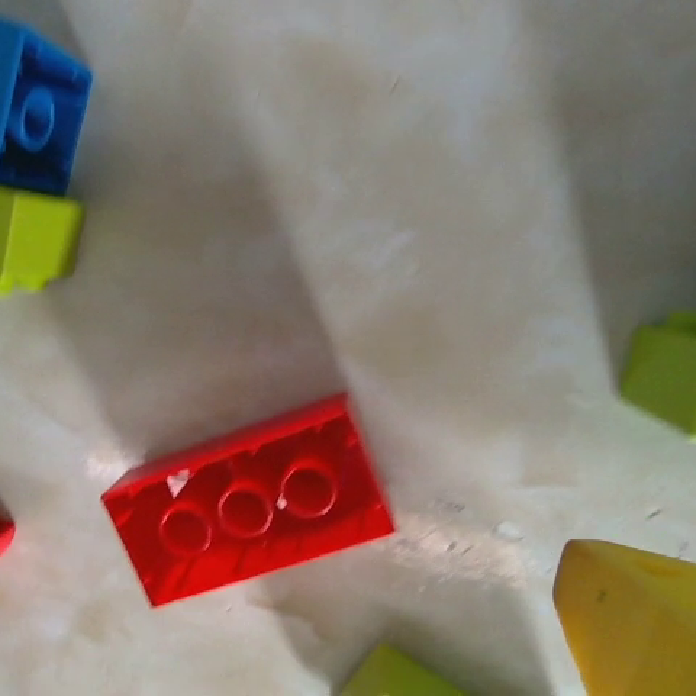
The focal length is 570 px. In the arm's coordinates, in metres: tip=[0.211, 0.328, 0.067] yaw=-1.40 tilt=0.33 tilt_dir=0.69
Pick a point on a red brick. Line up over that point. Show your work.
Red brick: at (248, 500)
Spot straight below the gripper: (303, 480)
Offset right in the image: about -0.013 m
Offset up in the image: about -0.007 m
Image right, in the arm's axes = (cos(yaw), sin(yaw)) = (cos(-1.40), sin(-1.40)) = (0.170, -0.985)
Image up, in the arm's axes = (-sin(yaw), cos(yaw)) = (0.985, 0.170)
Move = offset right * image right + offset up * image up = -0.013 * (0.170, -0.985) + (-0.007) * (0.985, 0.170) = (-0.009, 0.012) m
Goal = tip + move = (0.211, 0.328) + (-0.009, 0.012) = (0.202, 0.340) m
Length of the move = sqrt((-0.009)^2 + 0.012^2) = 0.015 m
Lined up to begin with (within 0.02 m)? 0.015 < 0.02, so yes
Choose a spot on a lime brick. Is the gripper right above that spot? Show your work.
Lime brick: at (683, 377)
Spot straight below the gripper: (303, 480)
Offset right in the image: about 0.077 m
Offset up in the image: about 0.026 m
Image right, in the arm's axes = (cos(yaw), sin(yaw)) = (cos(-1.40), sin(-1.40)) = (0.170, -0.985)
Image up, in the arm's axes = (-sin(yaw), cos(yaw)) = (0.985, 0.170)
Move = offset right * image right + offset up * image up = 0.077 * (0.170, -0.985) + 0.026 * (0.985, 0.170) = (0.039, -0.071) m
Goal = tip + move = (0.211, 0.328) + (0.039, -0.071) = (0.250, 0.257) m
Length of the move = sqrt(0.039^2 + (-0.071)^2) = 0.081 m
Lined up (within 0.02 m)? 0.081 >= 0.02, so no
